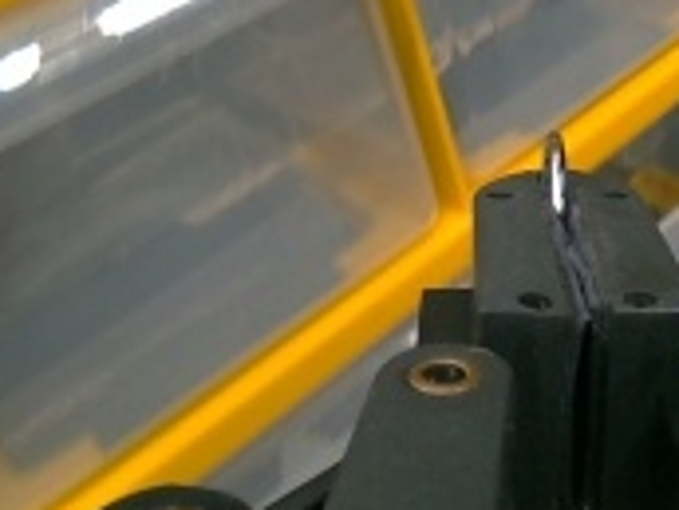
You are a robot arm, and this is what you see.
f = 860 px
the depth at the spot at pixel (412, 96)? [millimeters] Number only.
179
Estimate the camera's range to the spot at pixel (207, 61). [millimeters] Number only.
154
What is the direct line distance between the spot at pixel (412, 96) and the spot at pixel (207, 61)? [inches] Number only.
1.8
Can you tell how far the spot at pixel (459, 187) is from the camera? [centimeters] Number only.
19.3
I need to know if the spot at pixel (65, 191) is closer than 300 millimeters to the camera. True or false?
True.
